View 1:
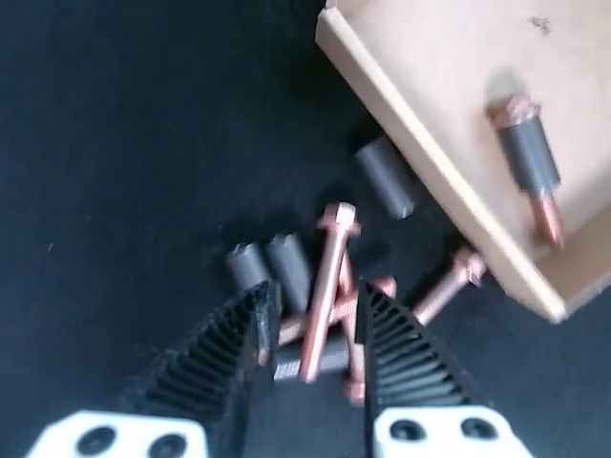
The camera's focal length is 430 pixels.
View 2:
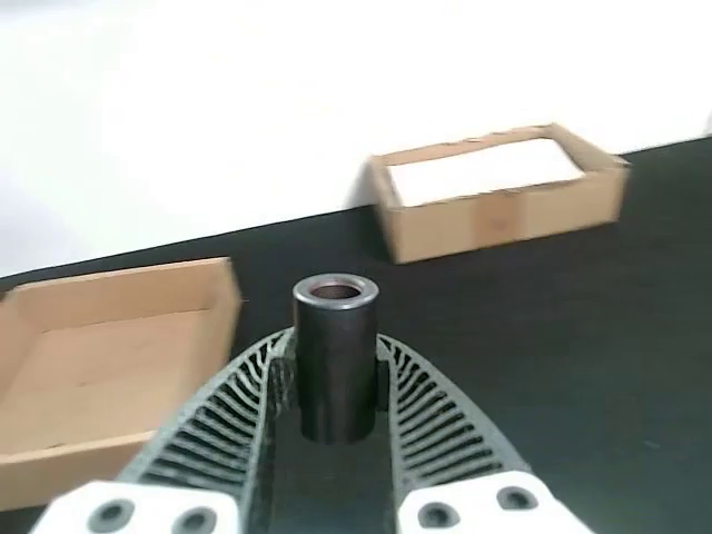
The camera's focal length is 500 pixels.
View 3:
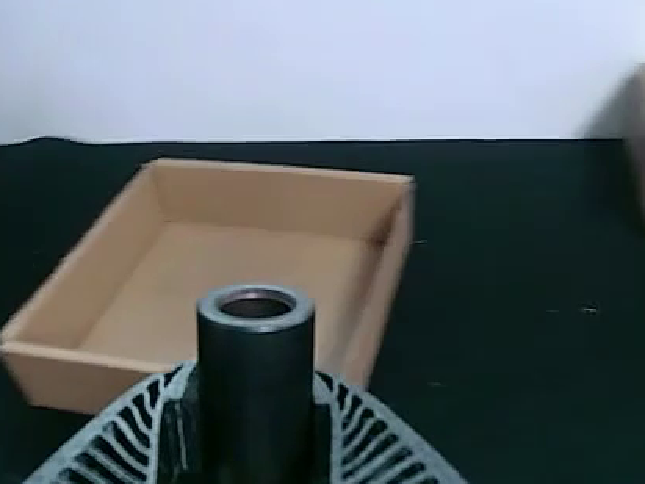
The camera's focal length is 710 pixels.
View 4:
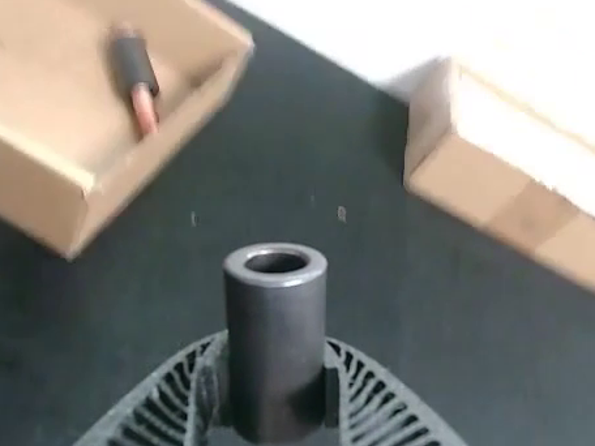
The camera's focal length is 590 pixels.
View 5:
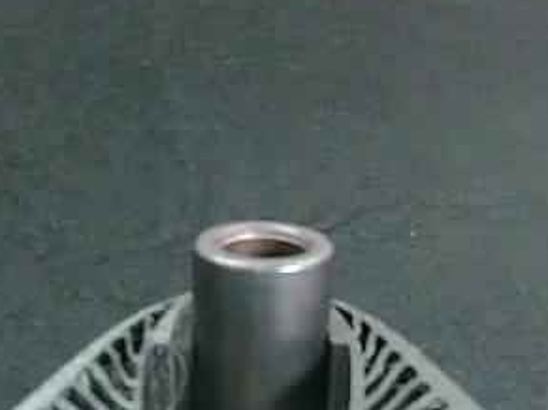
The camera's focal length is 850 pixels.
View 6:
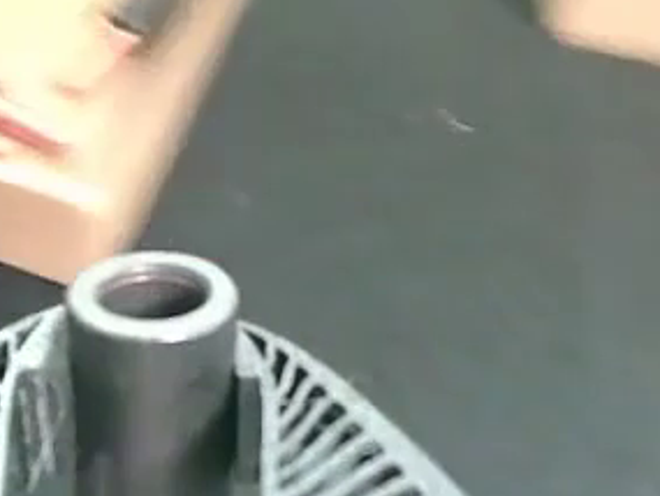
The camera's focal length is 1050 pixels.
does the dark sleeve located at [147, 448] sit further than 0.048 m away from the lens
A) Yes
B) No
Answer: A) Yes
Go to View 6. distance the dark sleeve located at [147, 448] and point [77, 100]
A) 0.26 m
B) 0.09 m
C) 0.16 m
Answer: A) 0.26 m
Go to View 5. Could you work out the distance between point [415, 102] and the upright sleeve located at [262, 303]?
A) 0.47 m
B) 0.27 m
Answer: B) 0.27 m
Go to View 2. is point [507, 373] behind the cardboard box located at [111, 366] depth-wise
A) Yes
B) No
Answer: B) No
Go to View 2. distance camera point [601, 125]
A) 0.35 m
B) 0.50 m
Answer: B) 0.50 m
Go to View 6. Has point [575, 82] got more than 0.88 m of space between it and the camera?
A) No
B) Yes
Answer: A) No
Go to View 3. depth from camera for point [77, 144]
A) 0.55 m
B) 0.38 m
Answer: A) 0.55 m
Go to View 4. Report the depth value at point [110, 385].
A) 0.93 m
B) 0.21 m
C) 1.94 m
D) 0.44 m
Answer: B) 0.21 m
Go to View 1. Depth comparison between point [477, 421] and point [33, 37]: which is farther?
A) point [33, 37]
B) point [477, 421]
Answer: A) point [33, 37]
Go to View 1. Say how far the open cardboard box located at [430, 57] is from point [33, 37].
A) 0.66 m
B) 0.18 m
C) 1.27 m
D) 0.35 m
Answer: B) 0.18 m
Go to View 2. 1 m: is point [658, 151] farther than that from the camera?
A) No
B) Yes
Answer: A) No
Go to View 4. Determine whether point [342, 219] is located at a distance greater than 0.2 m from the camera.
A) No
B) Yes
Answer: B) Yes
